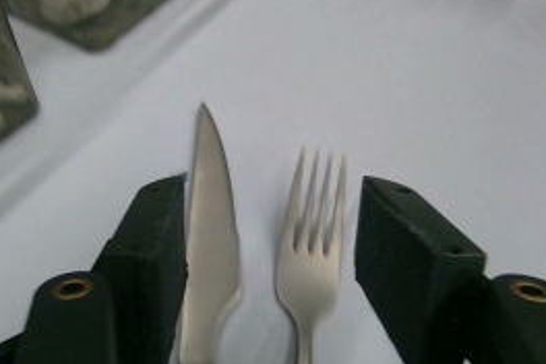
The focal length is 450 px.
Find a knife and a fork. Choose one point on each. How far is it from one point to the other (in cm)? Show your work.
Knife: pixel (209, 247), depth: about 17.4 cm
Fork: pixel (311, 247), depth: about 17.8 cm
Offset in the image plane: about 4.0 cm
Depth offset = 17.8 - 17.4 = 0.4 cm
Straight-line distance = sqrt(offset in the image plane^2 + depth offset^2) = sqrt(4.0^2 + 0.4^2) = 4.0 cm
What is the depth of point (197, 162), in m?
0.198
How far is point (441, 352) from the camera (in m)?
0.074
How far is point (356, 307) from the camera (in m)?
0.163
